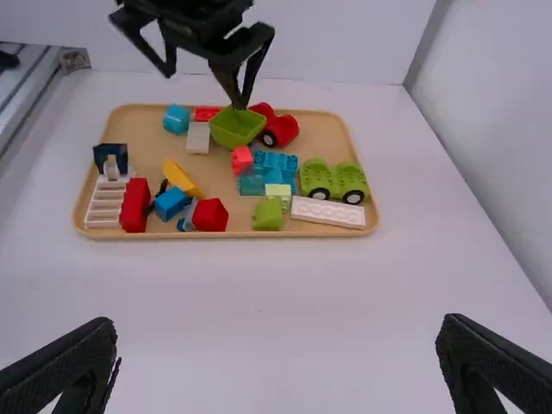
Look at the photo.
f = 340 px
Operator: I need to center on the long white block. Shift left or right?
Robot: Right
Operator: please estimate depth for the wooden tray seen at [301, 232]
Use metres.
Robot: 0.415 m
Operator: Do we move right or left to line up with the wooden tray?
Robot: Right
